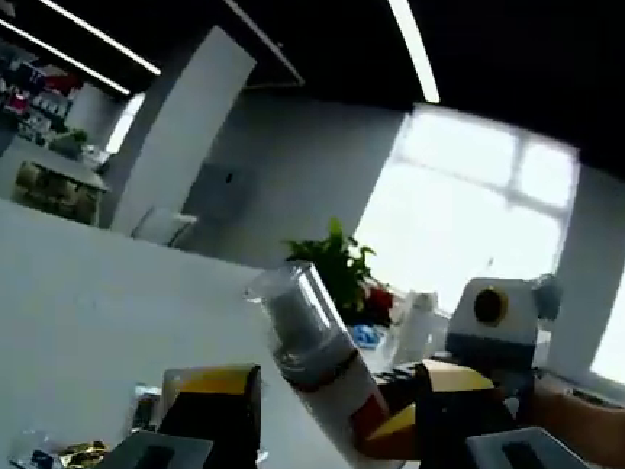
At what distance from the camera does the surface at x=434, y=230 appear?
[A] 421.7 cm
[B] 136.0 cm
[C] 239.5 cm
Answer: [C]
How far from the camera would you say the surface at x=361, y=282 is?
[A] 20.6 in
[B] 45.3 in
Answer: [B]
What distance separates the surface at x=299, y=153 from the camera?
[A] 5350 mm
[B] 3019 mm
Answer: [B]
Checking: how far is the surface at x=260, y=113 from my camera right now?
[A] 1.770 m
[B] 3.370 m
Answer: [B]
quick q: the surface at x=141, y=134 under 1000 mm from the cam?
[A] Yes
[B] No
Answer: [B]
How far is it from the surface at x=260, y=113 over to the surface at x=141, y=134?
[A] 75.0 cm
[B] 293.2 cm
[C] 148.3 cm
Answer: [C]
